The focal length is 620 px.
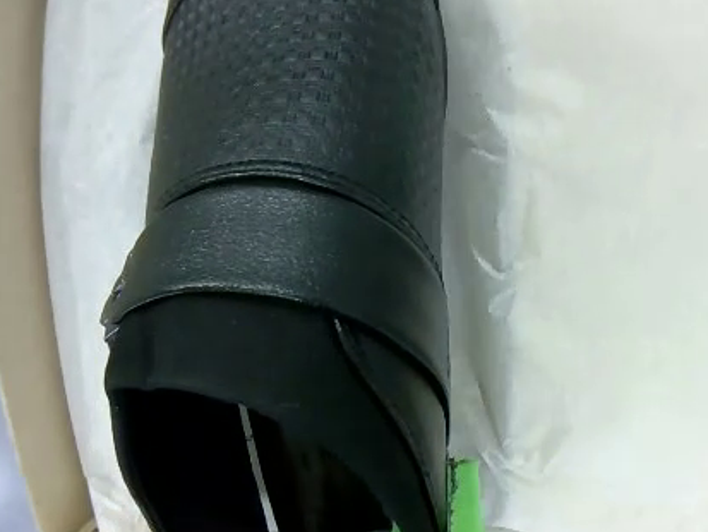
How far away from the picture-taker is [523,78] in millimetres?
167

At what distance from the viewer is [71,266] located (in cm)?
23.2

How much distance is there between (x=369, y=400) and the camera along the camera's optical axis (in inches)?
3.80

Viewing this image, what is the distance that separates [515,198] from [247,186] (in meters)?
0.092

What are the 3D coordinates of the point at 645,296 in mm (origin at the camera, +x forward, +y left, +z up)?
(179, -90, -8)

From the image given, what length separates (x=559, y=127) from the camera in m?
0.169

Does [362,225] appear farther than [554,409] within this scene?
No

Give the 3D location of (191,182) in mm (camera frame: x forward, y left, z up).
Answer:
(116, 31, 16)

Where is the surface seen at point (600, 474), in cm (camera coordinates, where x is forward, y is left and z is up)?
(19.1, -8.3, -6.9)

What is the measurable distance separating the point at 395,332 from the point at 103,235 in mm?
167

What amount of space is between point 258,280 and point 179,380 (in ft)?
0.066

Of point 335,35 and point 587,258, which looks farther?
point 587,258

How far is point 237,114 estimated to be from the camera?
0.386 feet

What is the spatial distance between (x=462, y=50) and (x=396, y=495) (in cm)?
12.8

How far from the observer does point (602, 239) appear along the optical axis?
0.175m

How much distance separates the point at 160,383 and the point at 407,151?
66mm

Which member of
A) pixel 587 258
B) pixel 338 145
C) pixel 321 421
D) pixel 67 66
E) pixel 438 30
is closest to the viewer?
pixel 321 421

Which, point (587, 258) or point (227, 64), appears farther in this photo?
point (587, 258)

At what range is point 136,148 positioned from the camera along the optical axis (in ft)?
0.738

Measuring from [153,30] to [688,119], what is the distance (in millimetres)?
182

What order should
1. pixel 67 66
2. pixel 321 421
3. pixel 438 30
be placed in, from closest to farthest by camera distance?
pixel 321 421
pixel 438 30
pixel 67 66

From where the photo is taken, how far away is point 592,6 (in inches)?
6.28

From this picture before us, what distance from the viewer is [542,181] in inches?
6.80
